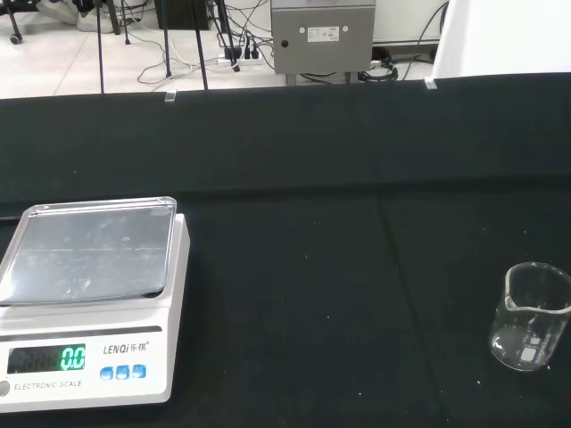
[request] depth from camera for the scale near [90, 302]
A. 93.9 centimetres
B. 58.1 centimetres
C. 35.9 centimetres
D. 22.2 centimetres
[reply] B
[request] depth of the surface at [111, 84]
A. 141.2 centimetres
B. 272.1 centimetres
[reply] B
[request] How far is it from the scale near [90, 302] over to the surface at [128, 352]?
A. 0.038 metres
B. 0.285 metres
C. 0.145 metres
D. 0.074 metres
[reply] D
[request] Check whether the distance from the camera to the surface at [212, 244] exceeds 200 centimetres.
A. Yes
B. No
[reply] B
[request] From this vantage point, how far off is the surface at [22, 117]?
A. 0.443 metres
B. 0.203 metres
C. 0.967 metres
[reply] C
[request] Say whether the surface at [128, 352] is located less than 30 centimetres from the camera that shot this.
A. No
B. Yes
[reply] A
